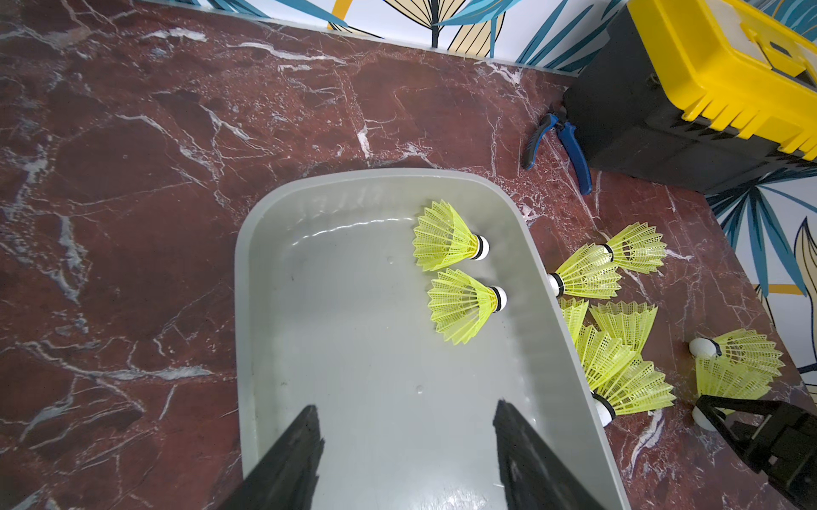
> Given the gripper's current pointing direction, how far ahead of the fingertips is the neon yellow shuttlecock at (585, 277) (cm)? Number only.
21.1
> The neon yellow shuttlecock at (585, 277): left or right of the hand?
right
